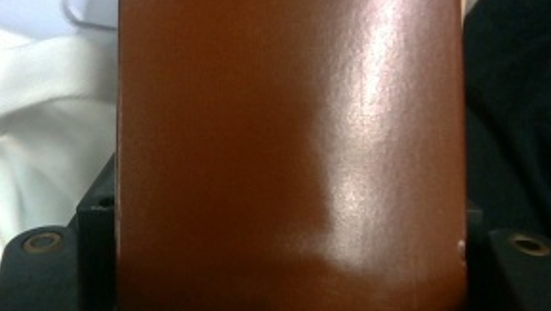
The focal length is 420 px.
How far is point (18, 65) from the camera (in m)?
0.124
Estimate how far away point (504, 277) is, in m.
0.063
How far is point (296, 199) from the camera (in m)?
0.070
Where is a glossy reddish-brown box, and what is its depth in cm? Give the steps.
Pixel: (288, 145)
Edges: (119, 150), (464, 150)
Size in the image = 464 − 119 = 345 px
Physical size ≈ 5.9 cm
Distance = focal length × physical size ÷ size in the image = 420 × 5.9 ÷ 345 = 7.2 cm
